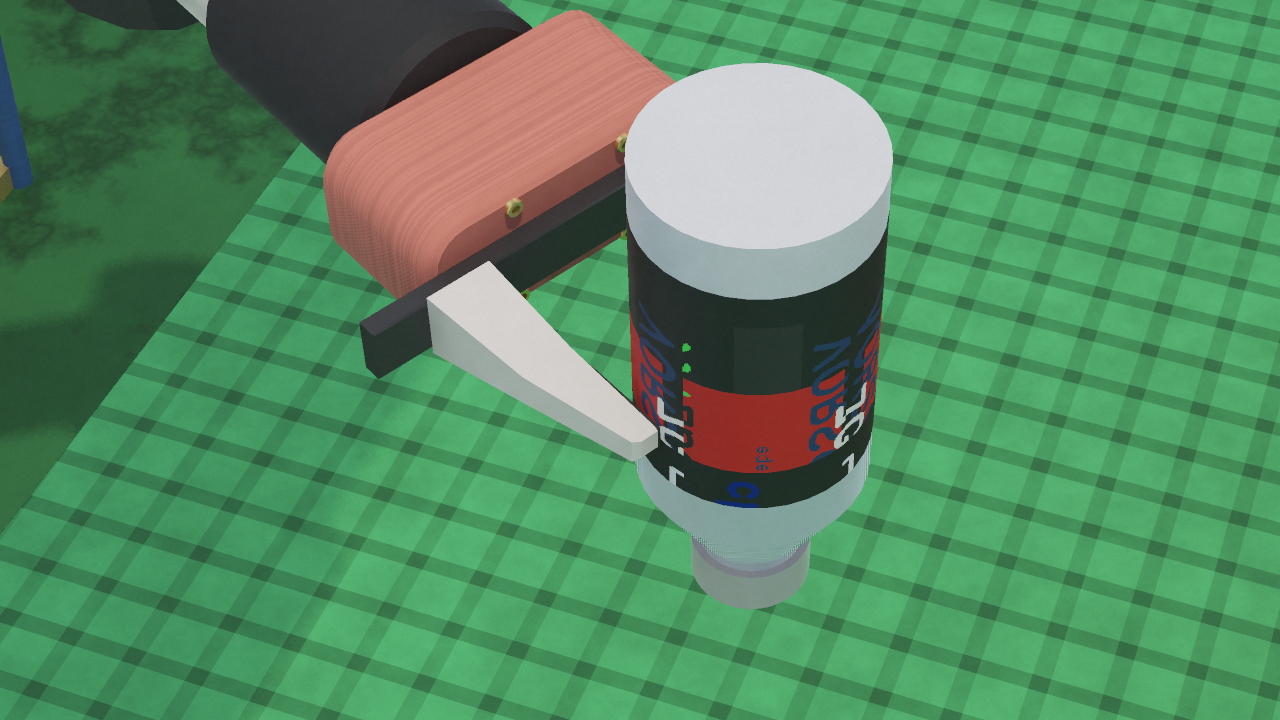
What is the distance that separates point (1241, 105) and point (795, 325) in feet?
6.62

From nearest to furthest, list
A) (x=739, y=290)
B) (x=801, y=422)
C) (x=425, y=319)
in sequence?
(x=739, y=290) → (x=801, y=422) → (x=425, y=319)

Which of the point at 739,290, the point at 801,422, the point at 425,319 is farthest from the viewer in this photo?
the point at 425,319

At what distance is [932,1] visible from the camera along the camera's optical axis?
2568mm

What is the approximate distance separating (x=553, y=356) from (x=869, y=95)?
191.8cm

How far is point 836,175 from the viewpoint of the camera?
0.52m

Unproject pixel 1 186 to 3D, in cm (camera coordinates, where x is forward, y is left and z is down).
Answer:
(108.4, 27.7, -7.5)

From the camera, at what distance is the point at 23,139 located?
3.546ft

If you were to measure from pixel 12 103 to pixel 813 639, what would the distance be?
105.7 centimetres

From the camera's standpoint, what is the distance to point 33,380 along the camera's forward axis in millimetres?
1011

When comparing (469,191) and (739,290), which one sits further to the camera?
(469,191)

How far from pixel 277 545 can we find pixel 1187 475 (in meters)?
0.76

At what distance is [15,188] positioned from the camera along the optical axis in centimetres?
109.4

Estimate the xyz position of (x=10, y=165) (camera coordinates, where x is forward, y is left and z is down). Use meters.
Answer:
(1.084, 0.274, -0.085)

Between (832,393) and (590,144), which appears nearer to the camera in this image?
(832,393)

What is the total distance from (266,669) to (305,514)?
16.2 centimetres

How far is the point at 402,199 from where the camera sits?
23.30 inches

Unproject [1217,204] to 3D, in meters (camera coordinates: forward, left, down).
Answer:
(2.347, -0.543, -0.146)

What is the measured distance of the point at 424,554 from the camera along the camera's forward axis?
80.50 inches

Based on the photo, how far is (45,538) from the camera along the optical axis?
205.7cm

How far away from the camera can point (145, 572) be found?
79.98 inches

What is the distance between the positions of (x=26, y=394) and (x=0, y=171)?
0.418 ft
